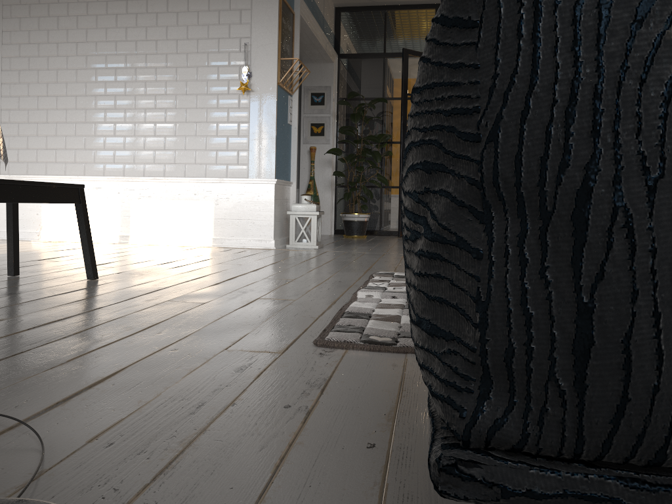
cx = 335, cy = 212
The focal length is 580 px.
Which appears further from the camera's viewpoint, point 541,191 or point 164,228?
point 164,228

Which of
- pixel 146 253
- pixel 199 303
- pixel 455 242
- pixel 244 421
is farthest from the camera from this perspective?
pixel 146 253

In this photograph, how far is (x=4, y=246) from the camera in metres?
4.61

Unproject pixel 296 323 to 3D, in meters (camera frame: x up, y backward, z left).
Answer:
(-0.36, -1.87, 0.13)

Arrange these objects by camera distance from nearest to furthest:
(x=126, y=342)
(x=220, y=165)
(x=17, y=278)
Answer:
(x=126, y=342) < (x=17, y=278) < (x=220, y=165)

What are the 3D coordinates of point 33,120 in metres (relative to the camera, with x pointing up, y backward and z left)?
(0.84, -5.28, 2.75)

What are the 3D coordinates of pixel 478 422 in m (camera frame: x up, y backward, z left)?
(-0.15, -0.41, -0.10)

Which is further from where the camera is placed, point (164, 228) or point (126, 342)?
point (164, 228)

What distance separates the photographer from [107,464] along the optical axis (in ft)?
2.78

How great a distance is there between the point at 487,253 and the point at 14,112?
585 centimetres

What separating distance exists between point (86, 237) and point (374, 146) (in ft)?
17.1

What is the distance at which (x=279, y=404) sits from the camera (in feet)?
3.64

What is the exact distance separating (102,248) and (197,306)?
9.31 feet

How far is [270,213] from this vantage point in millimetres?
4952

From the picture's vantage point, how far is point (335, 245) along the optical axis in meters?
5.60

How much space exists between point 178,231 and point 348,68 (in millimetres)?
3624

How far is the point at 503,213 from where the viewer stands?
16.3 inches

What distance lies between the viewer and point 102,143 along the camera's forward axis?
517cm

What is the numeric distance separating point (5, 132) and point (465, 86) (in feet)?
19.2

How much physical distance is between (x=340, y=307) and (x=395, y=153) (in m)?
5.53

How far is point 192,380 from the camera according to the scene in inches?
49.2

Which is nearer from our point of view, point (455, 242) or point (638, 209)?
point (638, 209)

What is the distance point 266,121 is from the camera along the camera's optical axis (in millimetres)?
4925
